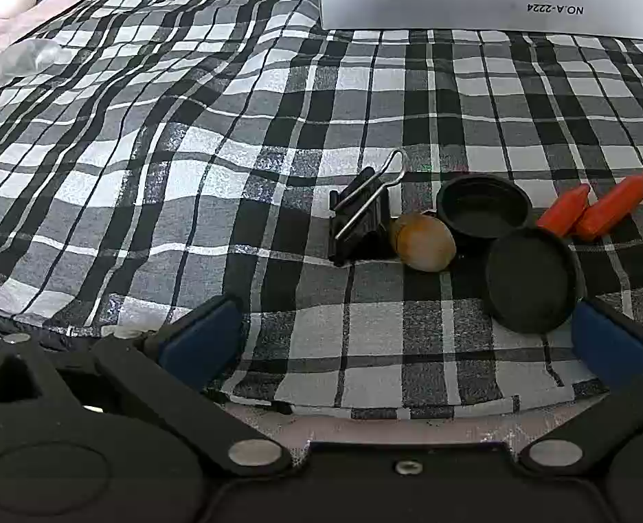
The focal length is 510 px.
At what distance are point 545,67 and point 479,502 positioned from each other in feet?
0.83

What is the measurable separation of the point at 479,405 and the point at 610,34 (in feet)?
0.86

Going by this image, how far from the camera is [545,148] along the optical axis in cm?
19.9

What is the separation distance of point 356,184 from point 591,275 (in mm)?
88

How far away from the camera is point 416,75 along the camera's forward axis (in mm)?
243

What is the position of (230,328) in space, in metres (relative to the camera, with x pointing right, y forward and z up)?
(-0.025, 0.140, -0.019)

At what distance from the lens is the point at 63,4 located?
0.43 meters

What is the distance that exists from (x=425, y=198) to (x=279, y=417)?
9.7 cm

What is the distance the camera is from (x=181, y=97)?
0.763 feet

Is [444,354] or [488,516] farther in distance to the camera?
[444,354]

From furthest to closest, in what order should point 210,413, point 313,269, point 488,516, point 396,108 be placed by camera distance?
point 396,108 > point 313,269 > point 210,413 > point 488,516

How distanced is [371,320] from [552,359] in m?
0.05

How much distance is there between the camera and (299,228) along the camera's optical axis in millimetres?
182

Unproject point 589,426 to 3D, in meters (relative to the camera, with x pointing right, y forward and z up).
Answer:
(0.037, 0.065, -0.025)

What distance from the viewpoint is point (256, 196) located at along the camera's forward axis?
7.47 inches

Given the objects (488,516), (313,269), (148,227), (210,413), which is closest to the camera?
(488,516)

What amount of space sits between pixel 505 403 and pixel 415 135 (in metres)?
0.13

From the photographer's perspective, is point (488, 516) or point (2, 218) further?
point (2, 218)

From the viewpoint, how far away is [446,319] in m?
0.15

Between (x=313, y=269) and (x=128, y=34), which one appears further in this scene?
(x=128, y=34)

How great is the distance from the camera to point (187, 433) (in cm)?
7.1

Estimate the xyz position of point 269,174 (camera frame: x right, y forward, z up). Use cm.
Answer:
(-2.1, 20.4, 3.4)

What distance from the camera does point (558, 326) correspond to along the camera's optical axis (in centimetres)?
14.0
